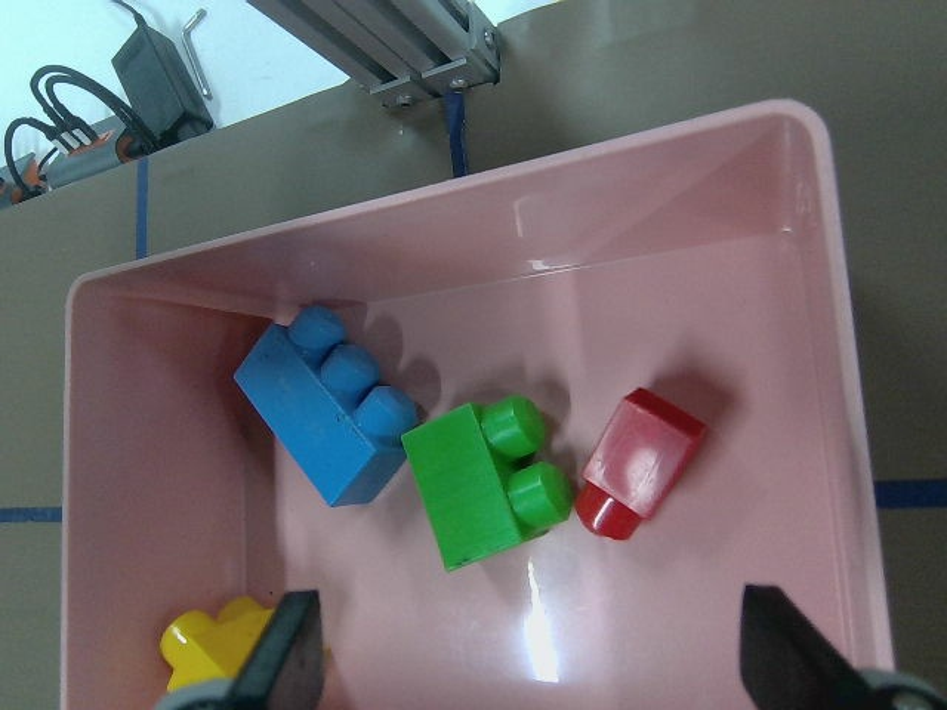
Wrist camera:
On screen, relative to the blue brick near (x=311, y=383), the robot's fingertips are lower.
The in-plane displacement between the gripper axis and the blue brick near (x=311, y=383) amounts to 9 centimeters left and 2 centimeters up.
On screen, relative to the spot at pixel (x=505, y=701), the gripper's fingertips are higher.
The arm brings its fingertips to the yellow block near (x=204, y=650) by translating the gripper 14 centimeters left, 10 centimeters down and 15 centimeters forward.
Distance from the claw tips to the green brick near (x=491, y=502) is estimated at 13 centimeters.
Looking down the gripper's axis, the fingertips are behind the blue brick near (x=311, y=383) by 18 centimeters.
